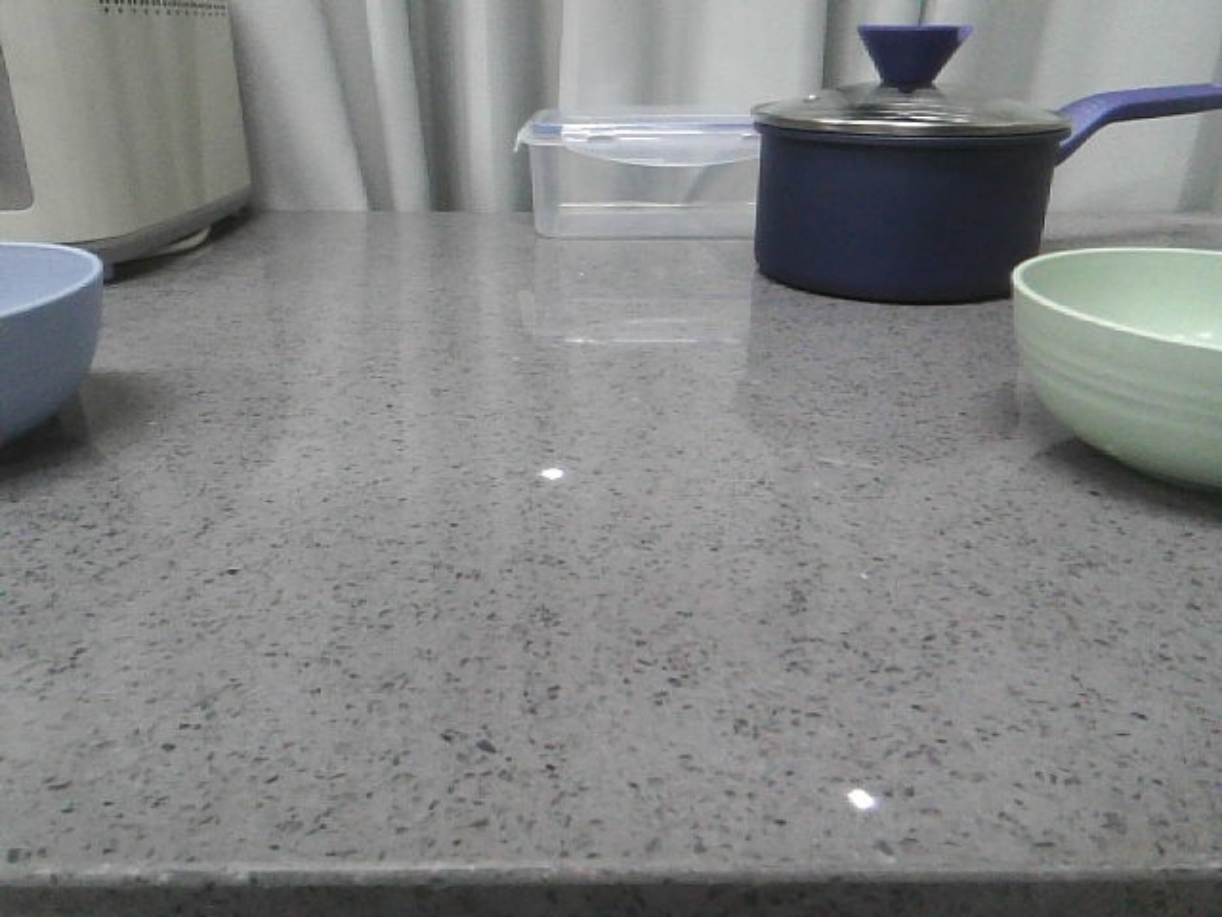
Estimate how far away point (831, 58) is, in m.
0.753
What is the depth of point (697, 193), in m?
0.780
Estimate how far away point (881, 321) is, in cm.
49.4
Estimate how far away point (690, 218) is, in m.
0.791
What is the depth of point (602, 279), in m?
0.657
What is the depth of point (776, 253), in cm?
52.8
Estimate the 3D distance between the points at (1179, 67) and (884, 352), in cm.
43.6
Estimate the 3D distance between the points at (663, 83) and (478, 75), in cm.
16.1
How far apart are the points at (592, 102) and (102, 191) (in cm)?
36.9
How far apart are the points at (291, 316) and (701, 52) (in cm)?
39.5
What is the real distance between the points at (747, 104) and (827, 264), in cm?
29.6
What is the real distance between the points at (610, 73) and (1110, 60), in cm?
39.7
